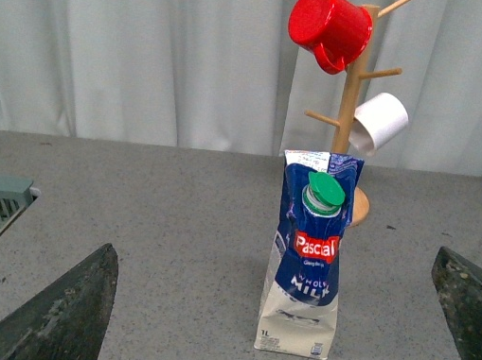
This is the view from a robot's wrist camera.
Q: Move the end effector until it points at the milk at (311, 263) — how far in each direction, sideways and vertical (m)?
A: 0.045 metres right, then 0.123 metres down.
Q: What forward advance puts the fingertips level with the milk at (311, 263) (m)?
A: Approximately 0.139 metres.
